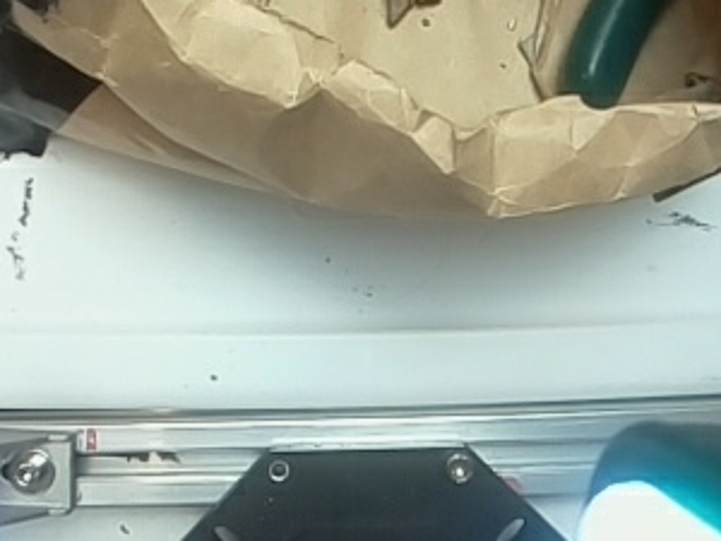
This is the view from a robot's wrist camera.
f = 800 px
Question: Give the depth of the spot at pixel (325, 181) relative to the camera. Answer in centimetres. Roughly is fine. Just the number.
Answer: 19

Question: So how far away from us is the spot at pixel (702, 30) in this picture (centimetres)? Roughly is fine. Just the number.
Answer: 28

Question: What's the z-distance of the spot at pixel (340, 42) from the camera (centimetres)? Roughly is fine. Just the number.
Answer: 29

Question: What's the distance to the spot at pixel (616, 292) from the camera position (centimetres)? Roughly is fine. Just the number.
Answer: 29

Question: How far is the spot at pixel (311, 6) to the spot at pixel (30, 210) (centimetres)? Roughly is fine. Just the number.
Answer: 13

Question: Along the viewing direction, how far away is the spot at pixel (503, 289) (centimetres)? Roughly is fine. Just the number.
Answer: 29

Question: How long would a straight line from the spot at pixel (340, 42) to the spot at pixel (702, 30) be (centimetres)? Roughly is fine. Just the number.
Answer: 13

